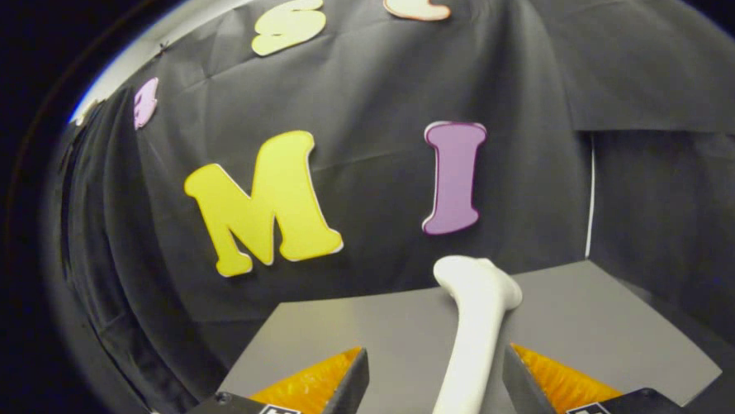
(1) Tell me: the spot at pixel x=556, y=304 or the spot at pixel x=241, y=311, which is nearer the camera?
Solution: The spot at pixel x=556, y=304.
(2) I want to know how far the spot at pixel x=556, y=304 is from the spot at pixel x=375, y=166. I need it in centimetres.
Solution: 46.5 cm.
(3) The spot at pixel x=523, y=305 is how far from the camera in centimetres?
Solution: 26.0 cm.
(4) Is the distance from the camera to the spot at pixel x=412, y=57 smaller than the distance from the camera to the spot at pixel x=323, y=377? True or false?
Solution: False.
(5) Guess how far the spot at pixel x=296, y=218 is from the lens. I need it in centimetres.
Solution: 57.8 cm.
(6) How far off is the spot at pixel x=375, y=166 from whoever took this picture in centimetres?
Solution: 58.4 cm.
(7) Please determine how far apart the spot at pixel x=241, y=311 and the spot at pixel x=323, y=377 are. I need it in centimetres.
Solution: 65.5 cm.
